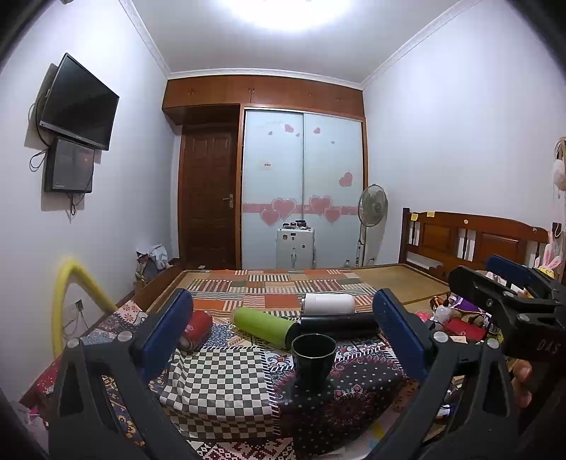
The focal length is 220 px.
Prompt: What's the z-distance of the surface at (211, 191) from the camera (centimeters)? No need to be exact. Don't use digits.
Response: two hundred eighty-eight centimetres

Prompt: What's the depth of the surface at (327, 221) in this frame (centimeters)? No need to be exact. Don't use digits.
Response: two hundred fifty centimetres

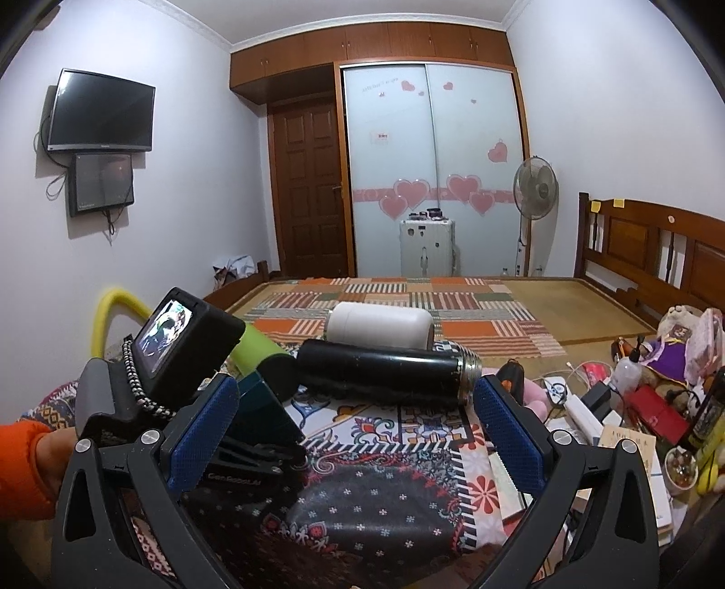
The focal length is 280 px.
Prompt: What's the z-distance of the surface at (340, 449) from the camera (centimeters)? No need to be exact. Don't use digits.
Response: twenty-four centimetres

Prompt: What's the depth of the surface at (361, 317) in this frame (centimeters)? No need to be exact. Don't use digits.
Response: thirty-six centimetres

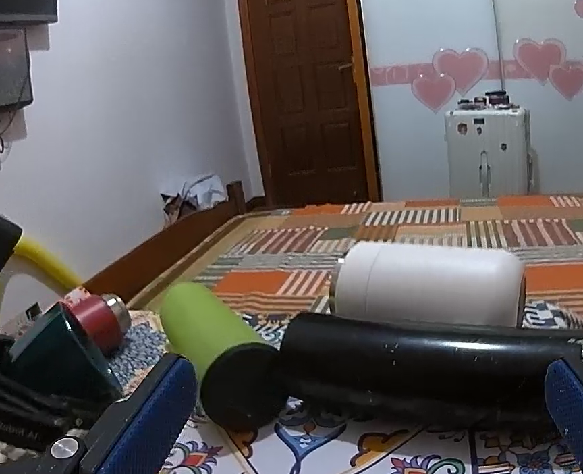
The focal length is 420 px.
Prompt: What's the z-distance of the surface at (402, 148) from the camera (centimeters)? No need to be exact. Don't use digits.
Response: two hundred eleven centimetres

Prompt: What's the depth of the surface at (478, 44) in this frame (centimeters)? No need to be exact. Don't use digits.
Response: one hundred seventy-eight centimetres

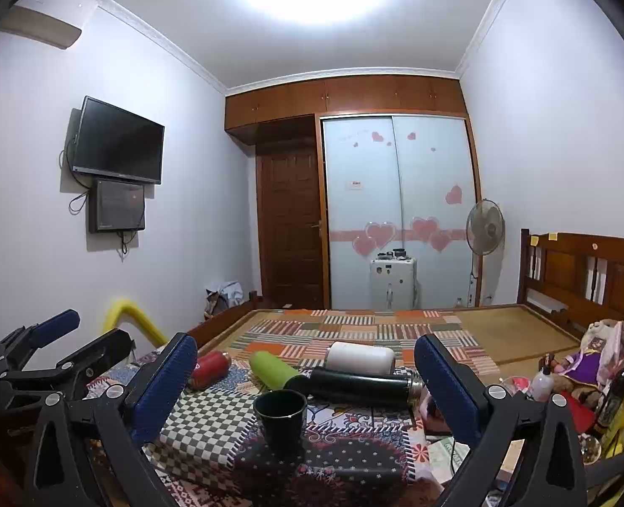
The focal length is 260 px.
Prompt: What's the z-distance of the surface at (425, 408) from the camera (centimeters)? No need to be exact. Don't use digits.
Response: thirty-eight centimetres

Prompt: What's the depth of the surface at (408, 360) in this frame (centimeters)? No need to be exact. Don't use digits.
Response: ninety-one centimetres

